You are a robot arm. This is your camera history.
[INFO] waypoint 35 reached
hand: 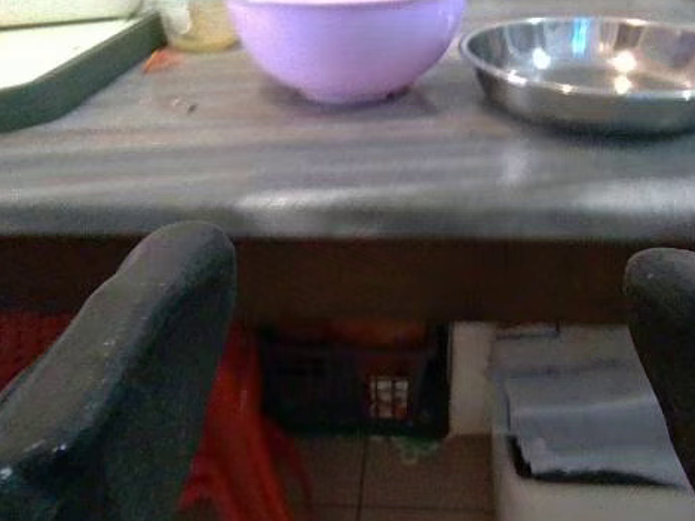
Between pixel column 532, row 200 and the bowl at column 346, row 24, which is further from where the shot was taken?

the bowl at column 346, row 24

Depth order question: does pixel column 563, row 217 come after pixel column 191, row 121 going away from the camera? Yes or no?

no

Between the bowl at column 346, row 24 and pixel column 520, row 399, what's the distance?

0.582 meters

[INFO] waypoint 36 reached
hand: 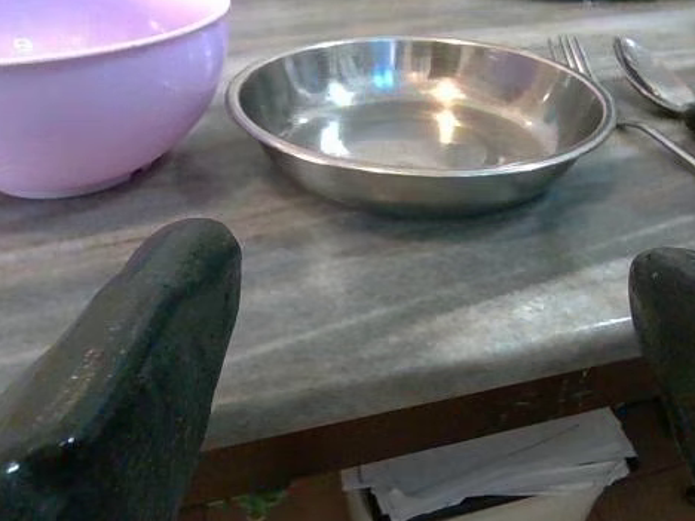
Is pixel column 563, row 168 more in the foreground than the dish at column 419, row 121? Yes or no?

yes

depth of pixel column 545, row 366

0.174 meters

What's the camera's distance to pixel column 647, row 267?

0.094 meters

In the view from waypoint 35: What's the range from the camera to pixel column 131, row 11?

0.458 meters

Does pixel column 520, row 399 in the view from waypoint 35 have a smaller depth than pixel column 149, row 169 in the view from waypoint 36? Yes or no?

no

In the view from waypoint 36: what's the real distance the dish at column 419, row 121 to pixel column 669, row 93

0.138 meters

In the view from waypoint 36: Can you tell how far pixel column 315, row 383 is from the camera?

0.162 meters

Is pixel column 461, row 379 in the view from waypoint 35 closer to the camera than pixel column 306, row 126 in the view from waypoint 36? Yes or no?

no

